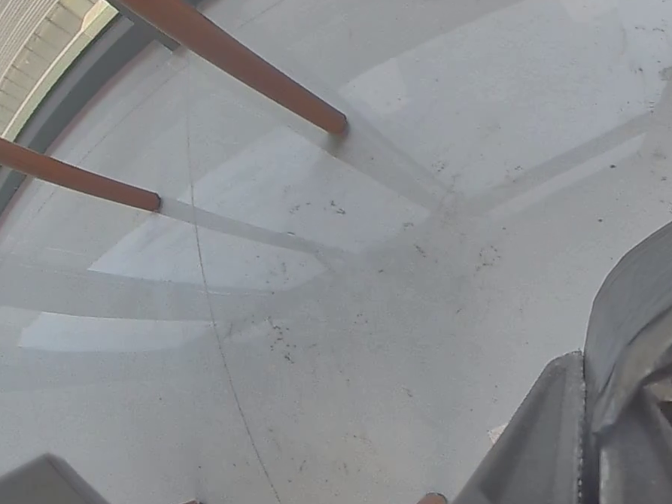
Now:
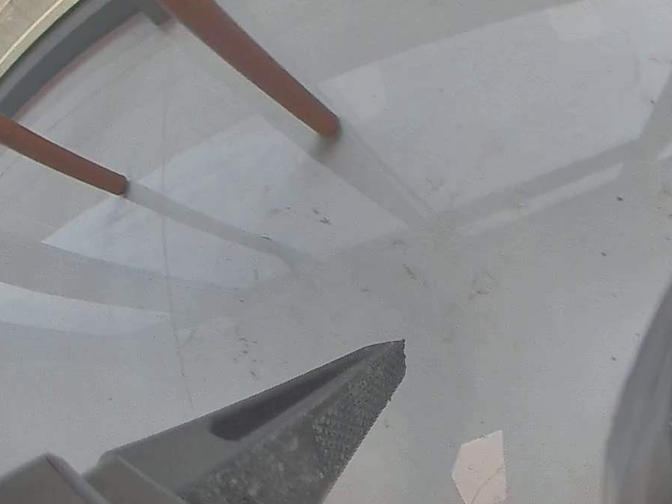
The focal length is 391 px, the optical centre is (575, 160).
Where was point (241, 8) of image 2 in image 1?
[247, 26]
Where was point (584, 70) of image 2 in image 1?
[573, 45]
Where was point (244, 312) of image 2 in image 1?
[275, 302]
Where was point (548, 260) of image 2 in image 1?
[548, 230]
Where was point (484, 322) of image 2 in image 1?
[492, 292]
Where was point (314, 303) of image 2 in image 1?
[337, 288]
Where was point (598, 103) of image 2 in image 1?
[589, 75]
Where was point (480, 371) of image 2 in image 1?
[491, 338]
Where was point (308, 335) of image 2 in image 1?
[334, 317]
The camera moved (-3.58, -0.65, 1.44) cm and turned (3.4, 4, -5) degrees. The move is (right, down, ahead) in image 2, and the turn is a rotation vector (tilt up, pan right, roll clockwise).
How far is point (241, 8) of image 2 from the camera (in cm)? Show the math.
Match in image 1: (247, 26)
Lens distortion: too large to triangulate
Depth by eye ~ 47.0 cm
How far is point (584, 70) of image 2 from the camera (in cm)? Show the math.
Match in image 1: (573, 45)
Lens distortion: small
Without the rotation = (573, 45) rotated by (-3.4, -4, 5) degrees = (555, 69)
Parallax in x = 555 - 584 = -29 px
Pixels from centre = 555 - 575 = -20 px
Depth = (focal length * move right - pixels from centre * move ahead) / parallax = (391 * (-3.58) - (-20) * 1.44) / (-29) = (-1399.78 - (-28.8)) / (-29) = -1370.98 / (-29) = 47.3 cm
